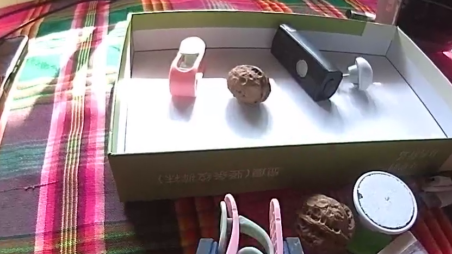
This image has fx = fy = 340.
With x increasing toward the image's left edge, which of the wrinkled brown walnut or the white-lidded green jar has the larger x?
the wrinkled brown walnut
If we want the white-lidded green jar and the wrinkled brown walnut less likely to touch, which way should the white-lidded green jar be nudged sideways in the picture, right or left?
right
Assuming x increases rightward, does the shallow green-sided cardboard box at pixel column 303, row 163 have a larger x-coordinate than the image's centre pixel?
yes
